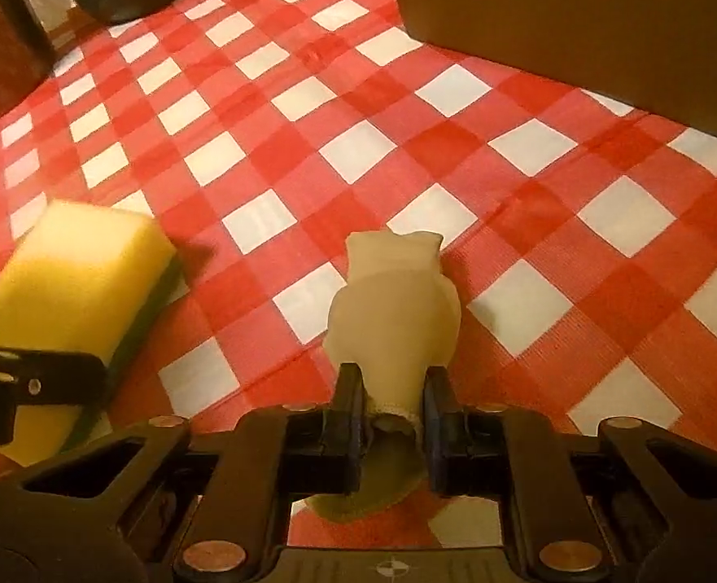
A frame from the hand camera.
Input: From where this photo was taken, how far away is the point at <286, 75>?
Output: Roughly 0.312 metres.
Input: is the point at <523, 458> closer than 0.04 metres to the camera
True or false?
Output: False
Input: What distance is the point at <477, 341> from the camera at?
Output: That's 0.200 metres.
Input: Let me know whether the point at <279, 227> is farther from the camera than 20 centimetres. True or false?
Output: True
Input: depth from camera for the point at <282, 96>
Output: Looks like 0.302 metres.
